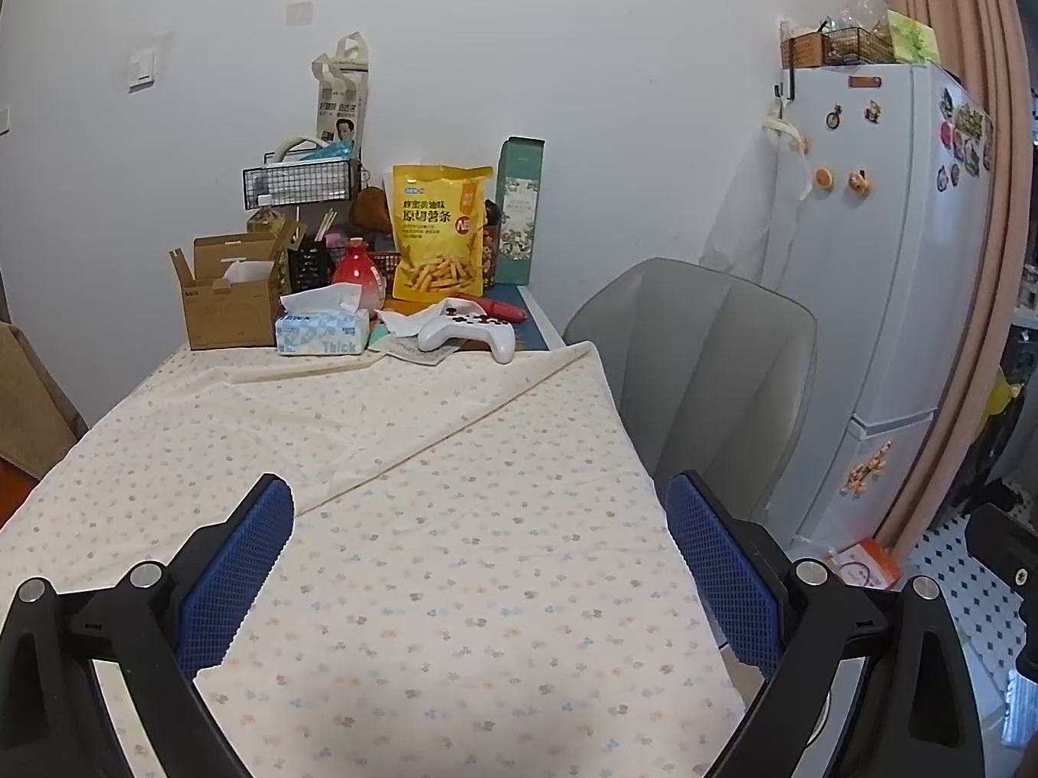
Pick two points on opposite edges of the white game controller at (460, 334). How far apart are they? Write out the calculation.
Physical size: about 15.1 cm
Edges: (422, 328), (515, 343)
Apparent size = sqrt((515 - 422)^2 + (343 - 328)^2) = 94 px
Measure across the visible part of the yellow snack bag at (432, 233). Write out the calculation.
Physical size: about 18.3 cm
Edges: (394, 233), (482, 235)
Apparent size = sqrt((482 - 394)^2 + (235 - 233)^2) = 88 px
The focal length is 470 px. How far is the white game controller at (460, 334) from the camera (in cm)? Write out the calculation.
Distance = focal length * physical size / apparent size = 470 * 15.1 / 94 = 75.5 cm
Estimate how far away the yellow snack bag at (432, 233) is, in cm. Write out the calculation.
Distance = focal length * physical size / apparent size = 470 * 18.3 / 88 = 97.7 cm
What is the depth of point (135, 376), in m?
1.231
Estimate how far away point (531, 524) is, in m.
0.414
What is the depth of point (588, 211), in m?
1.162
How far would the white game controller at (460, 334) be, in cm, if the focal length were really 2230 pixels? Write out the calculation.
Distance = focal length * physical size / apparent size = 2230 * 15.1 / 94 = 358.2 cm
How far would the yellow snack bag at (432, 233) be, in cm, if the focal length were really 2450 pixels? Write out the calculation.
Distance = focal length * physical size / apparent size = 2450 * 18.3 / 88 = 509.5 cm
